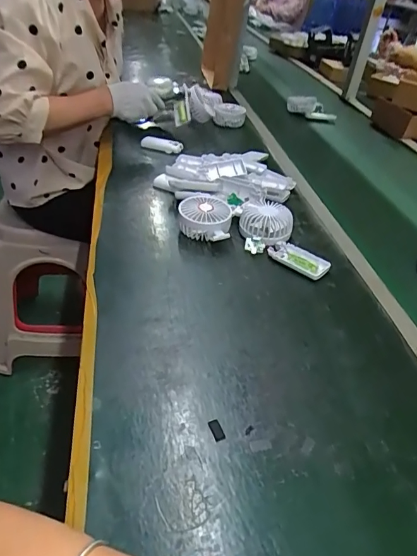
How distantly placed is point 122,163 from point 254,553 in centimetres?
83.9

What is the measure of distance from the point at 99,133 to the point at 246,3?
29.06 inches

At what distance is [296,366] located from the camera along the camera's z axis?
506 millimetres

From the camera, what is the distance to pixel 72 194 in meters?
0.99

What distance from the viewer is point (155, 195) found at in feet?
2.68

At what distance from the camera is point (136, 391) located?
459mm

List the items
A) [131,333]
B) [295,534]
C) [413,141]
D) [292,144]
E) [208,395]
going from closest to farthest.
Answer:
[295,534] → [208,395] → [131,333] → [413,141] → [292,144]

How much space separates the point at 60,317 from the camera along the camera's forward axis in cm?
160.8

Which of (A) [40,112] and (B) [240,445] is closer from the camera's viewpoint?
(B) [240,445]

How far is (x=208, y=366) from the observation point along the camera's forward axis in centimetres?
49.2

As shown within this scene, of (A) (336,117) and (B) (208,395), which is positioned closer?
(B) (208,395)

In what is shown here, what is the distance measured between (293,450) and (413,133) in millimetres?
1101

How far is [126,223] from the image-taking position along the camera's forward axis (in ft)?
2.38

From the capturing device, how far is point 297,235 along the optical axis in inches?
28.74

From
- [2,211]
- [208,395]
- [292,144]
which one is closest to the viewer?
[208,395]

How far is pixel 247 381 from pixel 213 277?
0.19m

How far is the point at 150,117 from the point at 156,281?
1.717 feet

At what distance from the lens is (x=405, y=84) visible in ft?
3.97

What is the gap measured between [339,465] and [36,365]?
3.570ft

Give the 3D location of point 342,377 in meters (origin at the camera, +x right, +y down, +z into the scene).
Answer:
(0.157, 0.117, 0.501)

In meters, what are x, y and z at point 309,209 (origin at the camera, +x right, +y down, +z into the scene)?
(0.194, -0.131, 0.818)

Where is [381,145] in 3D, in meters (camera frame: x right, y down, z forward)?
(0.508, -0.391, 1.257)
